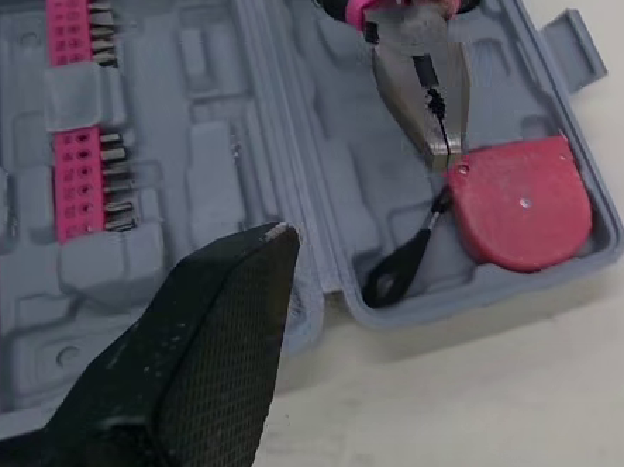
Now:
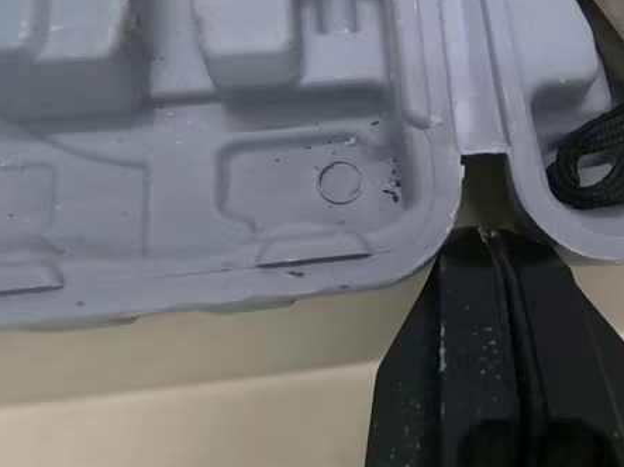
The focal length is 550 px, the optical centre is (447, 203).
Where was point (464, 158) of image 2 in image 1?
[324, 294]
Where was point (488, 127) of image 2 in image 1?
[333, 279]
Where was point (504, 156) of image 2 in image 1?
[341, 291]
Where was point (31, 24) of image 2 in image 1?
[123, 265]
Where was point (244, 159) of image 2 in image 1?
hidden
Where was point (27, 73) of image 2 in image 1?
[123, 287]
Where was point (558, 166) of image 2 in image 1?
[368, 288]
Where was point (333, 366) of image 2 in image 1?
[279, 395]
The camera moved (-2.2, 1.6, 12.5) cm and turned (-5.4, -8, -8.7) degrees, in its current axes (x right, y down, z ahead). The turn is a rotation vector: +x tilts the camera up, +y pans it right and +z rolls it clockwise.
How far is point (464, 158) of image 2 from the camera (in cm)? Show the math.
In image 1: (324, 294)
Lens distortion: small
Corrected for the turn = (324, 294) rotated by (5.4, 8, 8.7) degrees = (395, 227)
Parallax in x = 395 − 464 = -69 px
Pixels from centre = 395 − 447 = -52 px
Depth = (focal length × move right − pixels from centre × move ahead) ÷ parallax = (550 × (-2.2) − (-52) × 12.5) ÷ (-69) = (-1210 − (-650)) ÷ (-69) = -560 ÷ (-69) = 8.1 cm
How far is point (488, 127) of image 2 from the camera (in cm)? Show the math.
In image 1: (333, 279)
Lens distortion: small
Corrected for the turn = (333, 279) rotated by (5.4, 8, 8.7) degrees = (406, 214)
Parallax in y = 214 − 127 = 87 px
Pixels from centre = 214 − 203 = 11 px
Depth = (focal length × move down − pixels from centre × move ahead) ÷ parallax = (550 × 1.6 − 11 × 12.5) ÷ 87 = (880 − 137.5) ÷ 87 = 742.5 ÷ 87 = 8.5 cm
